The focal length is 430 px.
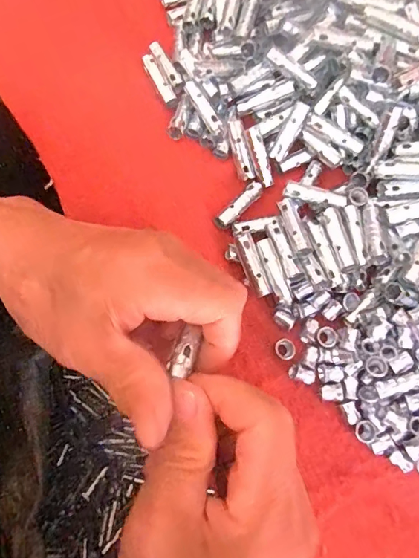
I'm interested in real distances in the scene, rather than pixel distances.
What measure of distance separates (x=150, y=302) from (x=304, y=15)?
23.8 centimetres

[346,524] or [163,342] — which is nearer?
[163,342]

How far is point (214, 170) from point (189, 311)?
133 millimetres

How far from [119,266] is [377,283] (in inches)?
6.46

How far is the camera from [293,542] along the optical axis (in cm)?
16.0

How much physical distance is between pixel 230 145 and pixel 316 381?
15.9 cm

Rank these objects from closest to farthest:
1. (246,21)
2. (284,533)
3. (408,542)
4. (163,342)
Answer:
1. (284,533)
2. (163,342)
3. (408,542)
4. (246,21)

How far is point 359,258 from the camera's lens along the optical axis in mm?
261

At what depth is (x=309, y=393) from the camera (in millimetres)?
258

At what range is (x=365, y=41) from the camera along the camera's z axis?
262mm

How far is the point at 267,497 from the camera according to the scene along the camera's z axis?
16.2 centimetres

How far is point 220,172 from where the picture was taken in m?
0.286

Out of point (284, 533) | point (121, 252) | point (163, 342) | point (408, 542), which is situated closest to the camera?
point (284, 533)

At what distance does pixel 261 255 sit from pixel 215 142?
0.086 meters

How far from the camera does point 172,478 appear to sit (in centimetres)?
17.9

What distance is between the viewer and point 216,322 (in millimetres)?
191

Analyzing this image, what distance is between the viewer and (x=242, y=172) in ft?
0.928

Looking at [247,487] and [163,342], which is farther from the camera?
[163,342]

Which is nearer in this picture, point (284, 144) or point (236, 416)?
point (236, 416)

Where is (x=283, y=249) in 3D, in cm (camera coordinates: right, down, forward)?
(4.5, -2.0, 26.5)

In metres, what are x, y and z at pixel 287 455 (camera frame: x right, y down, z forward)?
(0.029, 0.065, 0.171)

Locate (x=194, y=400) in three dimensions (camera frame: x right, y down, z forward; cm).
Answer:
(-0.6, 4.9, 18.3)

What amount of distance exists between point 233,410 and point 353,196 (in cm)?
16.1
